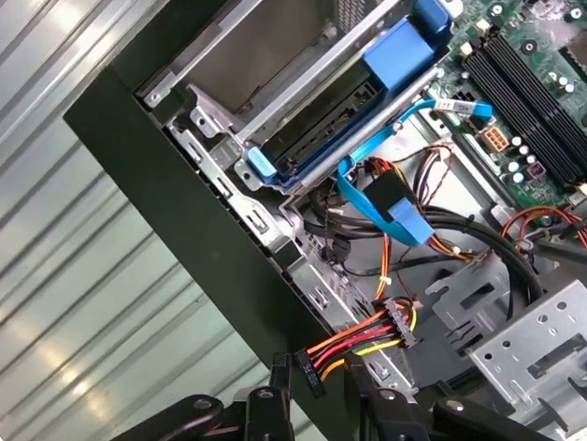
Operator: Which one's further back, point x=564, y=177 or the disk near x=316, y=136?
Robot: Point x=564, y=177.
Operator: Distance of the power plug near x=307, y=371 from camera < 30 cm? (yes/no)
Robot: Yes.
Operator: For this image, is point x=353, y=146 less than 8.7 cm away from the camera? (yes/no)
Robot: No.
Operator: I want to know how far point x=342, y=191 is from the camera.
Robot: Approx. 23 cm.
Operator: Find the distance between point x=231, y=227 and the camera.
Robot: Approx. 17 cm.
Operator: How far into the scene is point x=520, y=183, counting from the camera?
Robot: Approx. 30 cm.
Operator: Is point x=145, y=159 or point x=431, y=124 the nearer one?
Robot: Point x=145, y=159.
